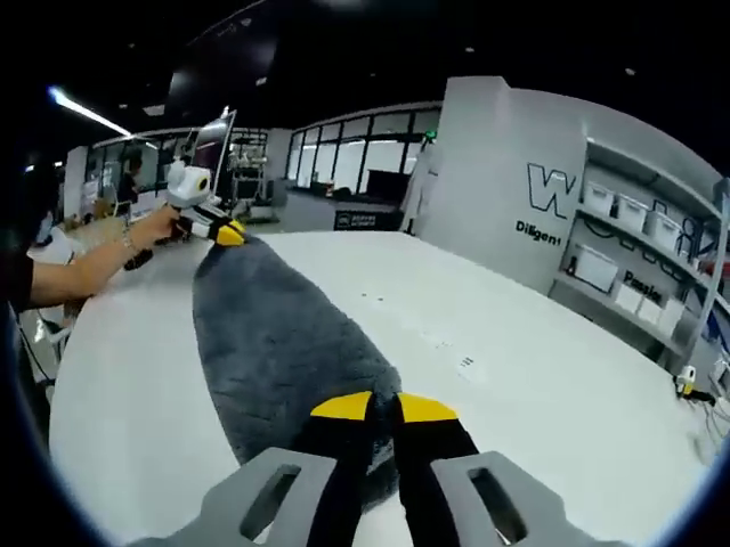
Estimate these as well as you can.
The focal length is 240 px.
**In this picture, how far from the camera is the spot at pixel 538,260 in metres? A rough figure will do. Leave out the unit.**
2.0

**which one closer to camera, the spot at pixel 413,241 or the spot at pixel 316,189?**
spot at pixel 413,241

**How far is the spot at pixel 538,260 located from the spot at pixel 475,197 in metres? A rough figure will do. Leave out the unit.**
1.0

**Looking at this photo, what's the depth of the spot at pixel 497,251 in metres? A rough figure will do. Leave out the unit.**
2.3

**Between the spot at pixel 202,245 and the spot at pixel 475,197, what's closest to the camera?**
spot at pixel 202,245

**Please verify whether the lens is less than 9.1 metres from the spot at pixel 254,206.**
yes

